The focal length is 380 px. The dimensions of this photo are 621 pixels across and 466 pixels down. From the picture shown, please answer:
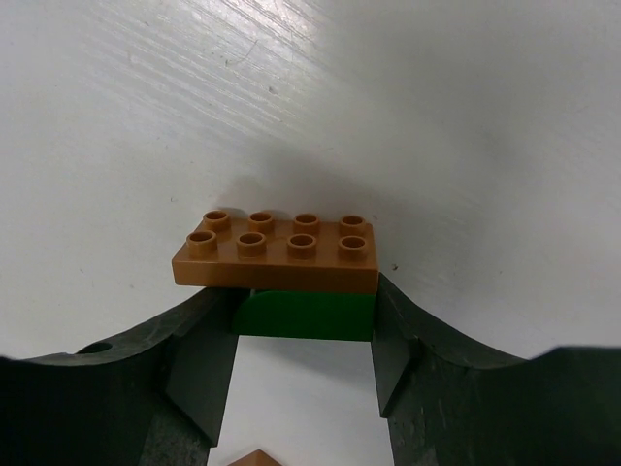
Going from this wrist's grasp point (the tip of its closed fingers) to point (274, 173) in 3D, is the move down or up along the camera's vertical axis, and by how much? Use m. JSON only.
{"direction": "up", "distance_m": 0.039}

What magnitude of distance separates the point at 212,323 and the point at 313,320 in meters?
0.03

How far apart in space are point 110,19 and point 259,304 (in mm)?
99

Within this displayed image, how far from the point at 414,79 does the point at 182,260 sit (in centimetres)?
9.0

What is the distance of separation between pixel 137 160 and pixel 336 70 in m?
0.08

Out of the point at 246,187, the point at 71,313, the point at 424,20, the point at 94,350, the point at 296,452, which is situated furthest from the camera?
the point at 296,452

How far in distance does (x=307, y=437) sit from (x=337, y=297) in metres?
0.12

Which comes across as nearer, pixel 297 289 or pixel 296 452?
pixel 297 289

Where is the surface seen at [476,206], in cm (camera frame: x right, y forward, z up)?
(5.6, 13.4, 0.8)

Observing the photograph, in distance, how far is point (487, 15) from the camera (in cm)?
10.8

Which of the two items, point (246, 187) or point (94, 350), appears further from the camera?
point (246, 187)

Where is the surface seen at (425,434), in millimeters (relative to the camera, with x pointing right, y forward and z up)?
(20, 70, -38)

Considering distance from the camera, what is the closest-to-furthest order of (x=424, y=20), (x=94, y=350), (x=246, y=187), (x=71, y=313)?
1. (x=94, y=350)
2. (x=424, y=20)
3. (x=246, y=187)
4. (x=71, y=313)

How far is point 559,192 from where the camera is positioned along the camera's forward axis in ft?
0.42

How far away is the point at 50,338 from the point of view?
0.18 meters

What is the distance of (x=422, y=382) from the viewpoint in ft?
0.23

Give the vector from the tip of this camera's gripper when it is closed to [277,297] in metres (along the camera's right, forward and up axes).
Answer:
(-0.007, -0.030, -0.002)

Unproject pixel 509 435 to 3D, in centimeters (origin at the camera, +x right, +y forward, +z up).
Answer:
(2.3, 4.5, -2.5)

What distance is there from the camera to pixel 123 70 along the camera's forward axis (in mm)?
122

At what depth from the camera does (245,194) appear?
0.14 metres

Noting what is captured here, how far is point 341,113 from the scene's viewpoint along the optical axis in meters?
0.12

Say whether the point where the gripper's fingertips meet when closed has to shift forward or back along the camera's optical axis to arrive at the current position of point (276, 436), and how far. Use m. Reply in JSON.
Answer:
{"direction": "forward", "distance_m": 0.050}

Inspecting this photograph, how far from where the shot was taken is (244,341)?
17.0cm

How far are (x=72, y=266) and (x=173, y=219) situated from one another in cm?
5.4

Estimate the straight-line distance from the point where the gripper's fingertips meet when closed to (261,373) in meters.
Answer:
0.06

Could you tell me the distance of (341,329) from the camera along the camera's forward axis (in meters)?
0.12

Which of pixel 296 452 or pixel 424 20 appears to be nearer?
pixel 424 20
